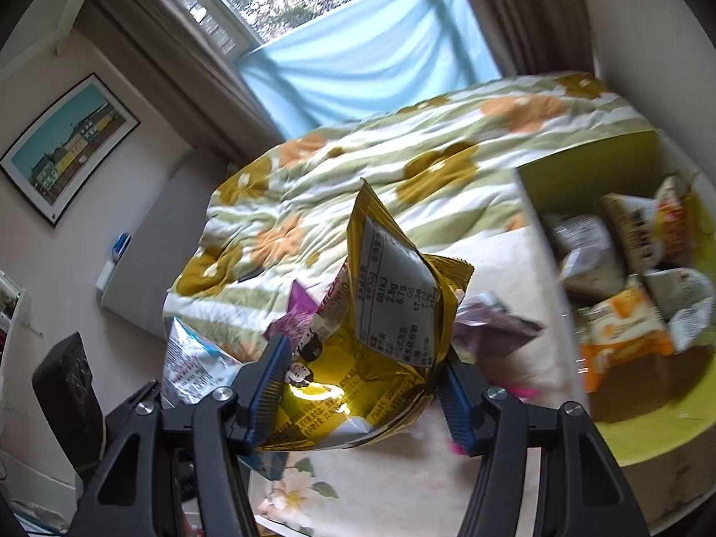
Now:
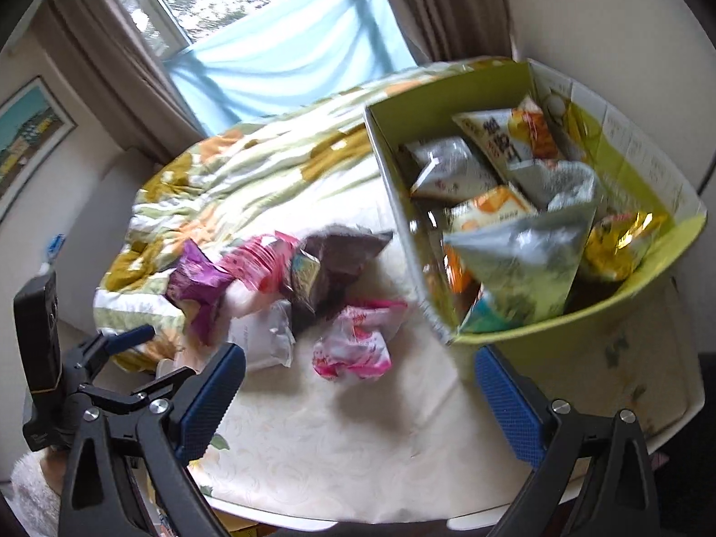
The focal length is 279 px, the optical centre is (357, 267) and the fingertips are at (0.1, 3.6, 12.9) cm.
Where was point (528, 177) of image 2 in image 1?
[660, 284]
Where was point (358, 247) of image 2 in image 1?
[508, 339]
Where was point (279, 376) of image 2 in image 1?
[403, 442]
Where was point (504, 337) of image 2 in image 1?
[636, 461]
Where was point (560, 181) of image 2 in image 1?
[685, 295]
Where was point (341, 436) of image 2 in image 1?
[457, 498]
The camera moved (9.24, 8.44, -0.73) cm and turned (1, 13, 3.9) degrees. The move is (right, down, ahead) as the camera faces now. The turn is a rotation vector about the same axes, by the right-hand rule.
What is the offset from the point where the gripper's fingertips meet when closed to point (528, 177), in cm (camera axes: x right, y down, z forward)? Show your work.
Match in image 1: (660, 284)
Lens distortion: too large to triangulate
Estimated depth ≈ 23.9 cm
Right of the camera ≈ 17.8 cm
Down from the camera ≈ -9.4 cm
From the fingertips = (right, down, depth) - fingertips = (17.8, -9.4, 23.9) - (0.1, 3.6, 12.9) = (17.7, -13.0, 11.0) cm
Between the fingers? no
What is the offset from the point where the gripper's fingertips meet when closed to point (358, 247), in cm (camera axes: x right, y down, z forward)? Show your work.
Match in image 1: (508, 339)
Lens distortion: too large to triangulate
Estimated depth ≈ 26.4 cm
Right of the camera = (x - centre x) * depth / focal length = (358 - 357) * 26.4 / 279 = 0.1 cm
Down from the camera = (y - centre y) * depth / focal length = (247 - 267) * 26.4 / 279 = -1.9 cm
From the fingertips = (right, down, depth) - fingertips = (0.1, -1.9, 26.4) - (0.1, 3.6, 12.9) = (0.0, -5.5, 13.5) cm
Between the fingers? no
